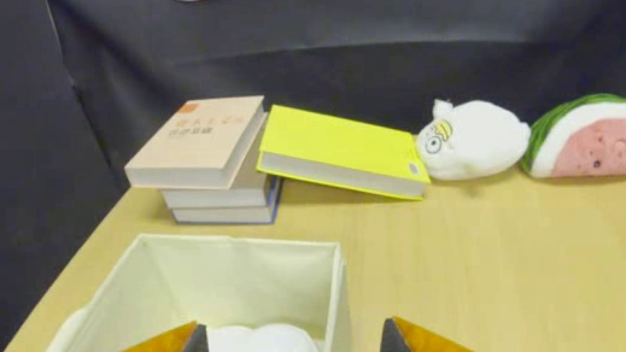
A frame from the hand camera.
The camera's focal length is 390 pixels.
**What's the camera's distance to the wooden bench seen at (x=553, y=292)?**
38.3 centimeters, roughly.

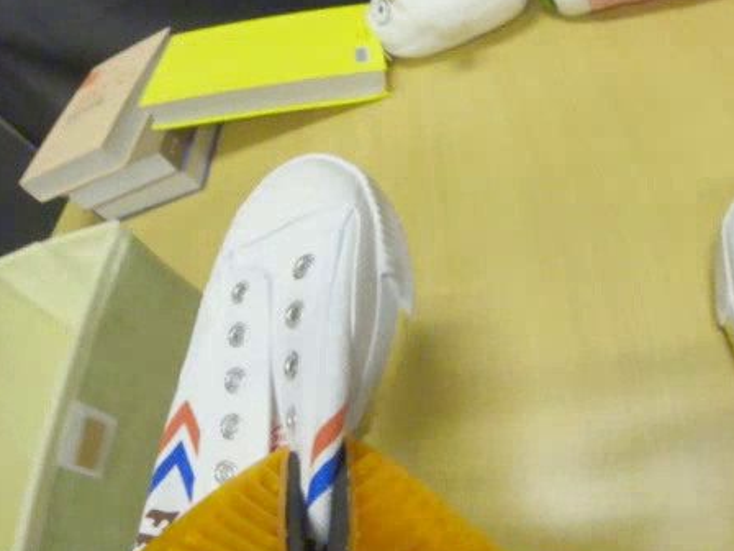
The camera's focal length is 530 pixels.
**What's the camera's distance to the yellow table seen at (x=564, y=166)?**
36.9 centimeters, roughly.

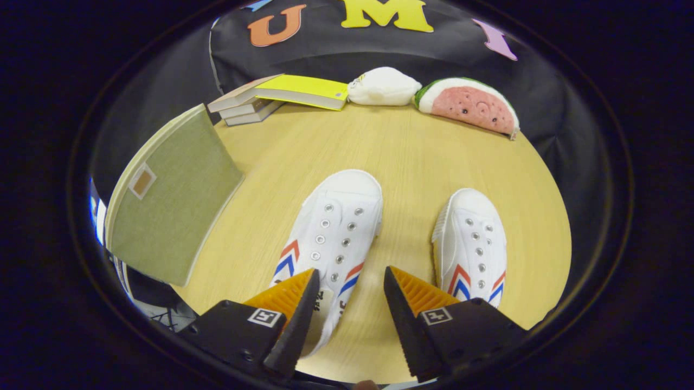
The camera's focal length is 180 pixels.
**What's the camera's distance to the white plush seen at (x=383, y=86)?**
34.2 centimeters, roughly.

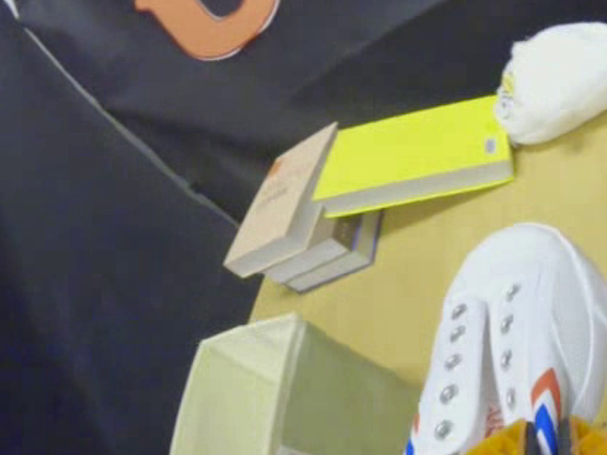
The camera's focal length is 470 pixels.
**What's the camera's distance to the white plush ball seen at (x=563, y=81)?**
44.9 centimeters, roughly.

